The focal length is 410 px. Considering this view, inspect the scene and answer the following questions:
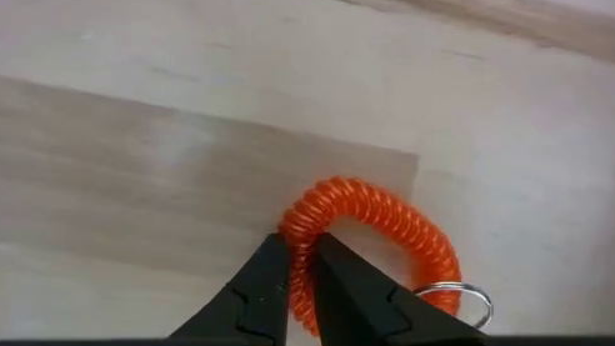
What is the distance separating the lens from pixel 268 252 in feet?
0.300

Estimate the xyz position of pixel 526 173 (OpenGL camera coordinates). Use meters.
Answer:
(0.063, 0.000, -0.124)

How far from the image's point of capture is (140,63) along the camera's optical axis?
0.104m

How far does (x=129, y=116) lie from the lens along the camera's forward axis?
0.107 metres

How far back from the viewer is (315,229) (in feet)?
0.353

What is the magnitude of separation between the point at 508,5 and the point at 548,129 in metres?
0.036

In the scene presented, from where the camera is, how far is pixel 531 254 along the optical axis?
13.1 centimetres

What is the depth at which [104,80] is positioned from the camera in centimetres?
10.4

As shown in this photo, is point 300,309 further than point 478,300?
No

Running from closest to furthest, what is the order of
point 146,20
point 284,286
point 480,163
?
point 284,286 → point 146,20 → point 480,163

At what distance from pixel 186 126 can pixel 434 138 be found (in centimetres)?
6.9

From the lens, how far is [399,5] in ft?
0.355

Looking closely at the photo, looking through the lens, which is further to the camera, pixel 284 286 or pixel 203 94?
pixel 203 94

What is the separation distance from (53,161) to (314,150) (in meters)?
0.073

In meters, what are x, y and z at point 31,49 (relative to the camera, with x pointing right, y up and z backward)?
(-0.072, 0.032, -0.100)

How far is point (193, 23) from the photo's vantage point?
0.338 feet

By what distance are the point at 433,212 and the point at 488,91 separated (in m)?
0.037
